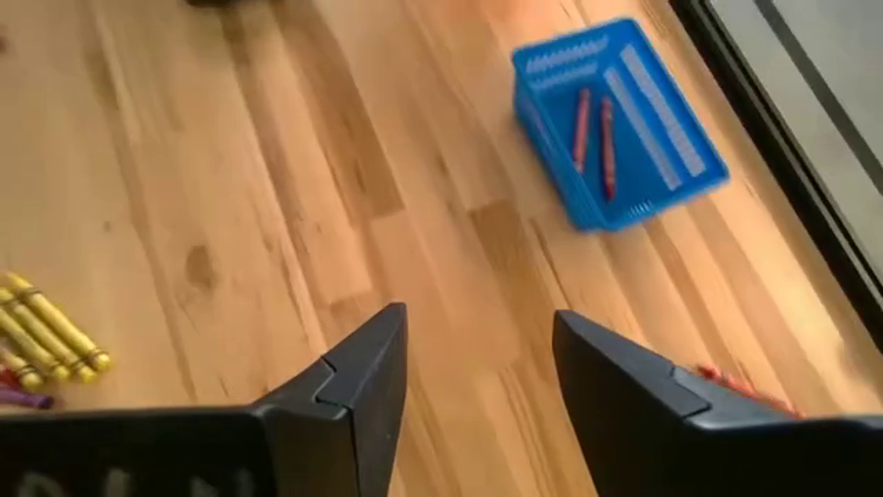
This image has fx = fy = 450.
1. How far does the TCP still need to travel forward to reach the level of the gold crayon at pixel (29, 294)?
Around 16.6 cm
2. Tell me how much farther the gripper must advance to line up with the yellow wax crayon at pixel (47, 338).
Around 15.1 cm
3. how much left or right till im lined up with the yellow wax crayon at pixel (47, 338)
27.1 cm to the left
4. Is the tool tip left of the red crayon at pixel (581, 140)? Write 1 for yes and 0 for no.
1
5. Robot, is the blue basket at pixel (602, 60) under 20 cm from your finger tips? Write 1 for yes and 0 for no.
0
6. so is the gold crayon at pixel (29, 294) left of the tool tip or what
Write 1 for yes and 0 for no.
1
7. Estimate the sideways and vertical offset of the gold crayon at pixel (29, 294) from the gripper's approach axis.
28.8 cm to the left / 7.5 cm down
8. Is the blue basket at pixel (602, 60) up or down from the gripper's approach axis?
Up
